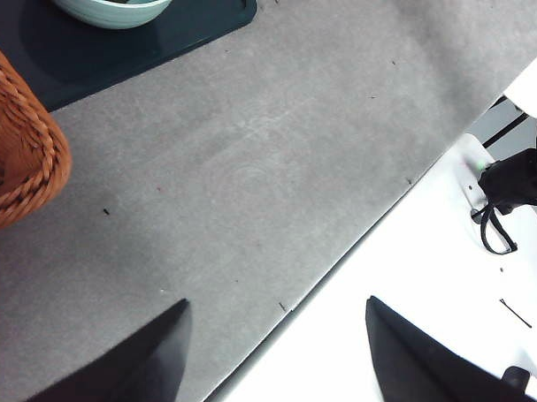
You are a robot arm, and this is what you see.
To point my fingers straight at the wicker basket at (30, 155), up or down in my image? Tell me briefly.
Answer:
It's up.
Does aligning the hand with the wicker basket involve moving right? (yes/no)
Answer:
no
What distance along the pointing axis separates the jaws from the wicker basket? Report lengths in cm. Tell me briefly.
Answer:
Roughly 13 cm ahead of the tips.
